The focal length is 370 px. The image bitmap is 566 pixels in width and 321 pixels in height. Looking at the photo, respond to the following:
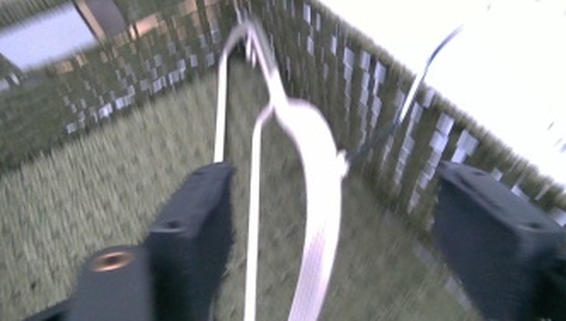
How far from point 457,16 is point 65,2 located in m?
0.34

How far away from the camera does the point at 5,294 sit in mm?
245

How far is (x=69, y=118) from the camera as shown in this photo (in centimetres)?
30.8

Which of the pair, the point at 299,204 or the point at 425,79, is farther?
the point at 299,204

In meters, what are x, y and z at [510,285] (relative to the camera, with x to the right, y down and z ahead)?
(0.044, 0.024, 0.069)

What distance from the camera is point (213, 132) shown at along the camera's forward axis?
30.2cm

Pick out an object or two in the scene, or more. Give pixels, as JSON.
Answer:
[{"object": "hanger", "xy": [309, 219]}]

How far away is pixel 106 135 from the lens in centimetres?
31.3

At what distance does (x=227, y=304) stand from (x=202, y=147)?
0.407 feet

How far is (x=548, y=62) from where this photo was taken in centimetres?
30.7

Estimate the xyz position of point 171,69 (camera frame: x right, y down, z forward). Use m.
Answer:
(-0.098, -0.080, 0.329)

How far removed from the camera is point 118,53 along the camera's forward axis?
0.29 m

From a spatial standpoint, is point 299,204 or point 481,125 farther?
point 299,204

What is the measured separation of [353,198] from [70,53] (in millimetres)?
231

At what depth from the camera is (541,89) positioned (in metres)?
0.29

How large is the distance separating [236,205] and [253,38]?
14.1 cm

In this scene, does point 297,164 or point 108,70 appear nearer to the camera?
point 297,164

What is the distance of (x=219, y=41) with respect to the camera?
335 mm
